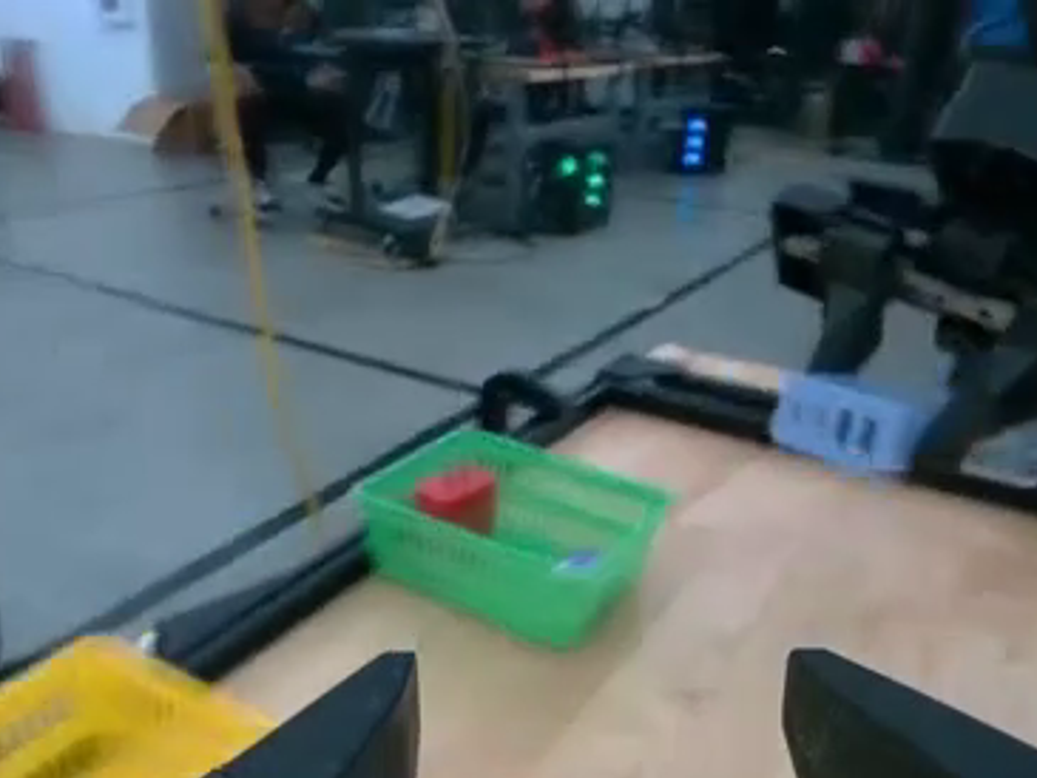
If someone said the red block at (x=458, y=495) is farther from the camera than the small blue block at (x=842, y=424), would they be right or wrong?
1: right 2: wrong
1

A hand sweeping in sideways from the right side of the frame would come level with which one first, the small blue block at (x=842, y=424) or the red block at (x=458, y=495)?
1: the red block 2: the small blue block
2

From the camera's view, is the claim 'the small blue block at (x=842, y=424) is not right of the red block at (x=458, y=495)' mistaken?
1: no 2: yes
2

